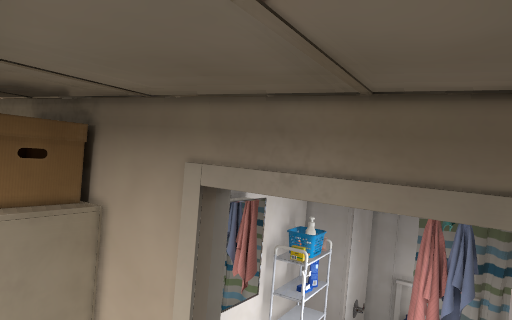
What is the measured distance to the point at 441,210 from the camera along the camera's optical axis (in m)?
0.678

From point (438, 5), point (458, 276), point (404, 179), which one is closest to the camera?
point (438, 5)

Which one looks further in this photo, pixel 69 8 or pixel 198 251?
pixel 198 251

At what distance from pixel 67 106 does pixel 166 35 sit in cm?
98.3

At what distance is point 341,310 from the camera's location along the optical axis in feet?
9.097

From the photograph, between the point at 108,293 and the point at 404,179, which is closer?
the point at 404,179

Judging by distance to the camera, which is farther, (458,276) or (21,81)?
(458,276)

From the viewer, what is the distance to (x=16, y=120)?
1011mm

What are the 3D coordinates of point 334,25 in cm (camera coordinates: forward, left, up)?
(40.0, -8.6, 14.7)

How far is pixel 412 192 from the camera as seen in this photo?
70.4 cm

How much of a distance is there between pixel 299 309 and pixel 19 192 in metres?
2.178

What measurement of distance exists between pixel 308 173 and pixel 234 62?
335 millimetres

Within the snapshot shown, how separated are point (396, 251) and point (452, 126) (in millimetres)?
2860

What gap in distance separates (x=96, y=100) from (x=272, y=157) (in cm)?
69.3

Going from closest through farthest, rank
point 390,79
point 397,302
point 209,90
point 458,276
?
point 390,79
point 209,90
point 458,276
point 397,302

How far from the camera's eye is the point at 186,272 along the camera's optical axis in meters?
0.983

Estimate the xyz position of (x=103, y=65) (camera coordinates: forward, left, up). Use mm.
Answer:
(711, 296, 184)

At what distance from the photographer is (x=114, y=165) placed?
1163 millimetres

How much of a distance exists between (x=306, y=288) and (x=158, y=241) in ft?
4.806

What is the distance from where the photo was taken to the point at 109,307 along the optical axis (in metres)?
1.156

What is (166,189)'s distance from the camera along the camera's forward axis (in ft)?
3.436

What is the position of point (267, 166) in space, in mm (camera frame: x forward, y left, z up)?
(883, -28, -16)

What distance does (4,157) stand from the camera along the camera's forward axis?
99.8cm
